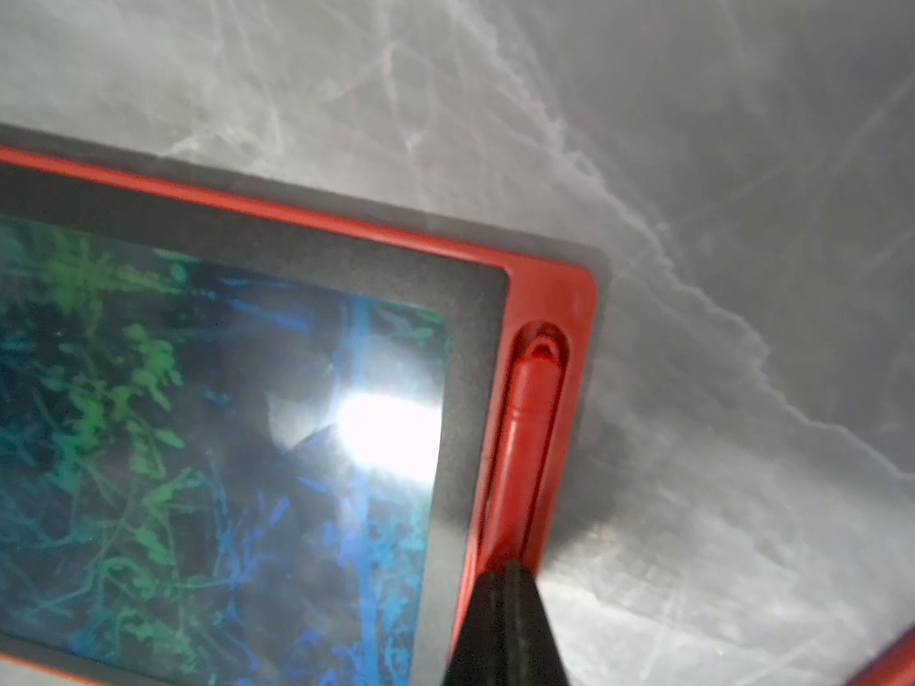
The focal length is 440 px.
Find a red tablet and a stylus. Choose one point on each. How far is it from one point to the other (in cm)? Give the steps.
Red tablet: at (211, 418), depth ≈ 9.3 cm
Stylus: at (535, 375), depth ≈ 7.7 cm
Difference in the image plane ≈ 6.8 cm
Depth difference = 9.3 − 7.7 = 1.6 cm
Total distance = √(difference in the image plane² + depth difference²) = √(6.8² + 1.6²) = 7.0 cm
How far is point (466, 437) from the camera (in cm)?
8.6
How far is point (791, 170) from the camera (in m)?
0.067
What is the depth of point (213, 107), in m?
0.075
